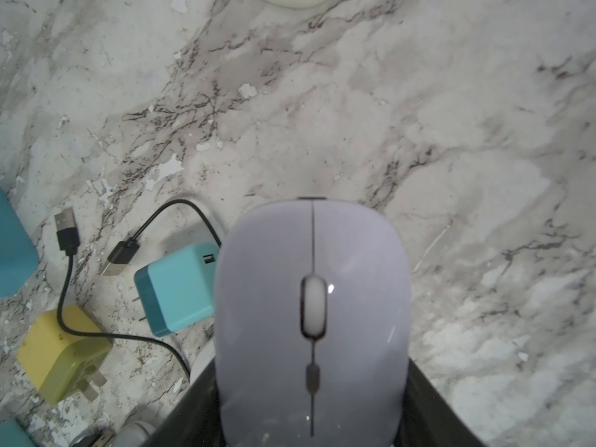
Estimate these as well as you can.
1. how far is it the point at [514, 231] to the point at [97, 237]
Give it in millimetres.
About 274 millimeters, straight-line.
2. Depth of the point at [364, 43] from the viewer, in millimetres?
That's 146 millimeters.
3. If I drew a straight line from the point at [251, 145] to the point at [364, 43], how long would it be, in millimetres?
About 89 millimeters.
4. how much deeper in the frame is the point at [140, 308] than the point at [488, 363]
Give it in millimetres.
About 52 millimeters.
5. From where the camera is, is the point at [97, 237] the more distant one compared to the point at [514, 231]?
Yes
